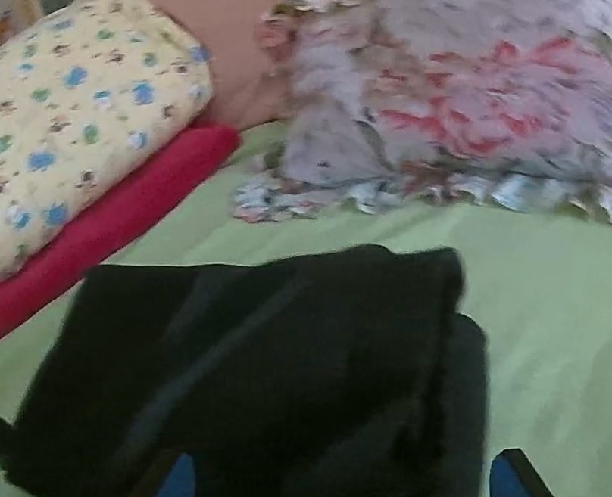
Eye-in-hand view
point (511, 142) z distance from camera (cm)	31.8
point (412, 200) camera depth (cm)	37.3
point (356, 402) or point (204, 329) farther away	point (204, 329)
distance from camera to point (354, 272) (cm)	18.9
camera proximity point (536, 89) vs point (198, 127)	point (536, 89)
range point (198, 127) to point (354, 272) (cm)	55.1
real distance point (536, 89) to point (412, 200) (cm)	13.6
